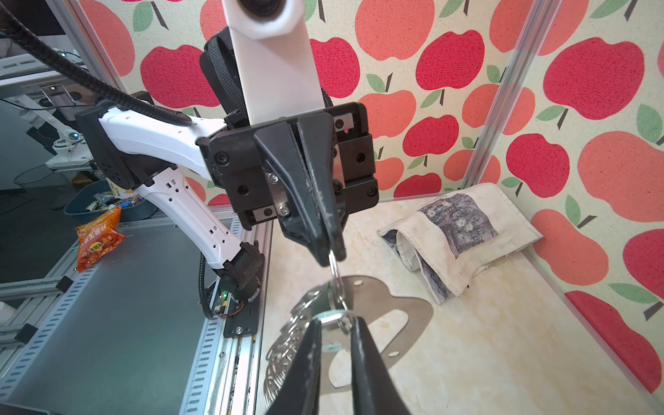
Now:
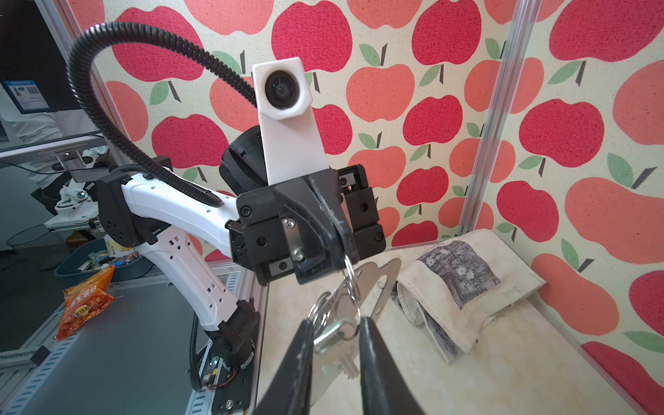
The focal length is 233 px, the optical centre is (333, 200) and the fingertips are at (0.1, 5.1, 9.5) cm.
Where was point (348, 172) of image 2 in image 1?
[346, 111]
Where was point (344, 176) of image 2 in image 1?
[341, 117]
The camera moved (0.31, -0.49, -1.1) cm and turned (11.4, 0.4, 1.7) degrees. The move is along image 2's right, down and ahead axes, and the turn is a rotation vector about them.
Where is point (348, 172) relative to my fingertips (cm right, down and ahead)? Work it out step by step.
Match in image 1: (346, 111)
Lens distortion: small, but non-square pixels can throw off triangulation
Estimated depth ≈ 16.8 cm
Right of the camera = (x - centre x) · depth / focal length = (348 - 333) · 16.8 / 233 = 1.1 cm
Down from the camera = (y - centre y) · depth / focal length = (172 - 200) · 16.8 / 233 = -2.0 cm
From the fingertips = (right, down, depth) - fingertips = (1.1, -2.0, 16.8) - (0.1, 5.1, 9.5) = (1.0, -7.1, 7.3) cm
Would the fingertips close on that exact spot? no
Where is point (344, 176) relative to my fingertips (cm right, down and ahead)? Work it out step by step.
Match in image 1: (341, 117)
Lens distortion: small, but non-square pixels can throw off triangulation
Estimated depth ≈ 16.8 cm
Right of the camera = (x - centre x) · depth / focal length = (344 - 333) · 16.8 / 233 = 0.8 cm
Down from the camera = (y - centre y) · depth / focal length = (176 - 200) · 16.8 / 233 = -1.7 cm
From the fingertips = (right, down, depth) - fingertips = (0.8, -1.7, 16.8) - (0.1, 5.1, 9.5) = (0.7, -6.8, 7.3) cm
Would the fingertips close on that exact spot? no
